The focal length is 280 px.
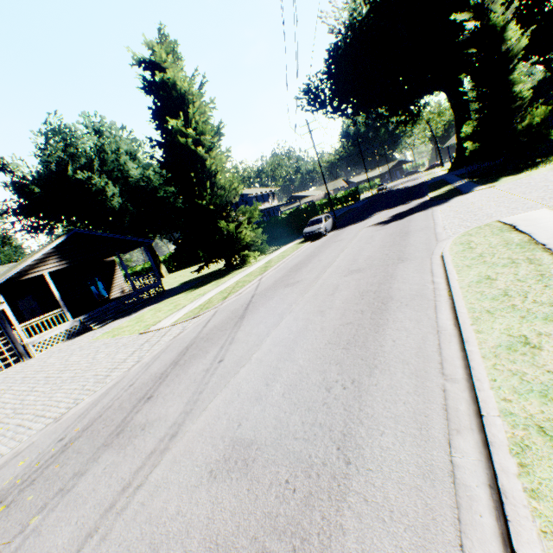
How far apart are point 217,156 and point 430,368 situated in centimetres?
2203

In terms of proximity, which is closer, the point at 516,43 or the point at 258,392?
the point at 258,392

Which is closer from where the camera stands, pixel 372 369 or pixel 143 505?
pixel 143 505

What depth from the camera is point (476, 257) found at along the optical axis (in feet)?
24.9

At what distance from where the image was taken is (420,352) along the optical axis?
15.6 ft

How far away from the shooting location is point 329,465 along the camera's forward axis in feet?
10.9

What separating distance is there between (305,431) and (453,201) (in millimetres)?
18688

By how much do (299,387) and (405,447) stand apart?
2046 mm

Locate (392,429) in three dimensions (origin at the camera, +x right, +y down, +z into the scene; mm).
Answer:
(1472, 1942, 3502)

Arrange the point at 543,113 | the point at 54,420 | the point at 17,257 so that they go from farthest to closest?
the point at 17,257 → the point at 543,113 → the point at 54,420

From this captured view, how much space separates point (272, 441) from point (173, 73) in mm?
23409

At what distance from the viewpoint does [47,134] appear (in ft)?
97.2

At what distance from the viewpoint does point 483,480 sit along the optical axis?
2645 mm

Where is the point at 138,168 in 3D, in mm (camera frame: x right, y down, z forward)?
(-18193, -14315, 36500)

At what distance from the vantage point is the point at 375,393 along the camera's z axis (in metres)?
4.19

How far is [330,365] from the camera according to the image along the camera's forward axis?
5289 mm

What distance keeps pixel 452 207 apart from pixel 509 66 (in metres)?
15.1

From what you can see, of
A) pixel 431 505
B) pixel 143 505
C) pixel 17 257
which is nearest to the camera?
pixel 431 505

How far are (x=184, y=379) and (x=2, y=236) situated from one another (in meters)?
81.3

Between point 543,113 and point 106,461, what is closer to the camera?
point 106,461

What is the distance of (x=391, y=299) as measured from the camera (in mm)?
7141

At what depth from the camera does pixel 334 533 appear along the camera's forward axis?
2643 millimetres

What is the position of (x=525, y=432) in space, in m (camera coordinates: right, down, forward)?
(2.54, 1.59, 2.81)
